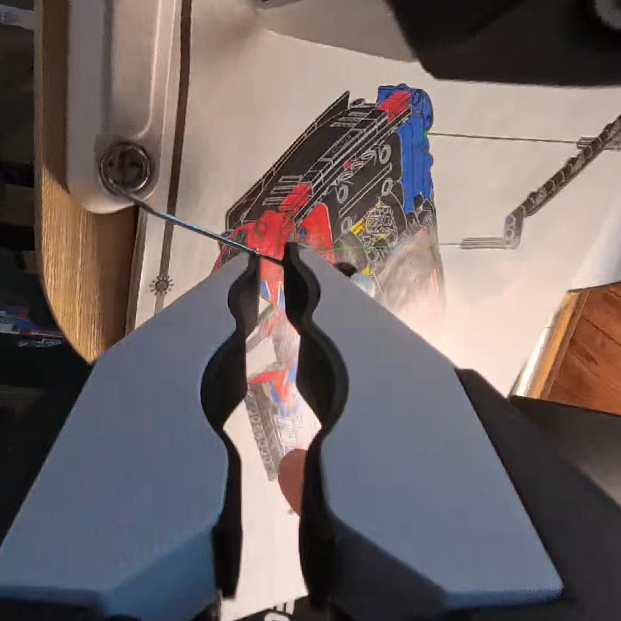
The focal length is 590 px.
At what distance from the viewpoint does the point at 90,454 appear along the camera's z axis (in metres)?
0.078

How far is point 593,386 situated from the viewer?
4.057 meters

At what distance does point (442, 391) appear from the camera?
0.302ft

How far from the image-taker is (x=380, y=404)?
89 mm

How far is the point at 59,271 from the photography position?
14.5 cm

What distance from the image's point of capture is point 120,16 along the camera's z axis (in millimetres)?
106

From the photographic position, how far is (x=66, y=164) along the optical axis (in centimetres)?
12.5

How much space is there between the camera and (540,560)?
0.224ft

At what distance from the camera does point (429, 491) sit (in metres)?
0.076
